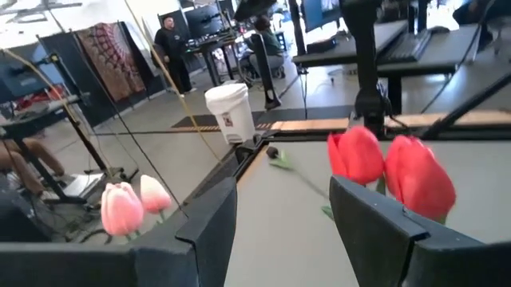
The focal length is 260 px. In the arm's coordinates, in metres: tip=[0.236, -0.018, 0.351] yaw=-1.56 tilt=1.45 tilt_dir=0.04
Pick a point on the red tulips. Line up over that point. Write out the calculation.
Red tulips: at (392, 167)
Going straight down, the gripper lands: below the picture
Error right in the picture ≈ 0.076 m
Error up in the picture ≈ 0.062 m
Picture right, in the arm's axes = (cos(yaw), sin(yaw)) = (cos(-1.56), sin(-1.56)) = (0.011, -1.000)
Picture up, in the arm's axes = (-sin(yaw), cos(yaw)) = (1.000, 0.011)
Move = error right × picture right + error up × picture up = 0.076 × (0.011, -1.000) + 0.062 × (1.000, 0.011) = (0.063, -0.075) m
Target = tip + move = (0.236, -0.018) + (0.063, -0.075) = (0.299, -0.093) m
Distance to move = √(0.063² + (-0.075)²) = 0.098 m
Lined up to begin with (within 0.02 m)? 0.098 ≥ 0.02, so no
